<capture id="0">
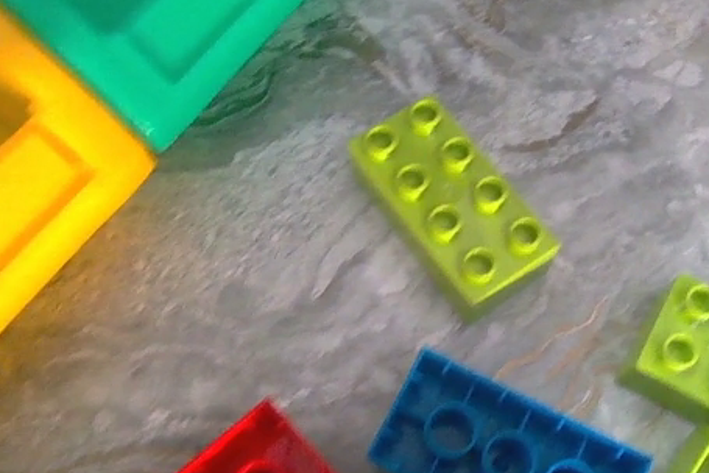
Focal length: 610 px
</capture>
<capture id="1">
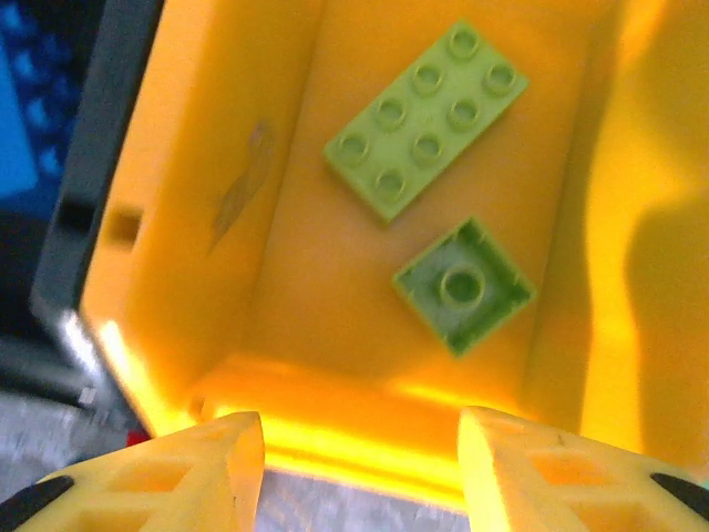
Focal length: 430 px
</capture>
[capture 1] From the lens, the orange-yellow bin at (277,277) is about 15 centimetres away.
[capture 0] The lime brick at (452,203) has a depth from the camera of 18 centimetres.
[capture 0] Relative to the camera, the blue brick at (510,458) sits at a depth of 16 centimetres.
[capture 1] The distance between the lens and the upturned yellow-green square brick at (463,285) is 13 centimetres.
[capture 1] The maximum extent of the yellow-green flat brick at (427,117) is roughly 6 centimetres.
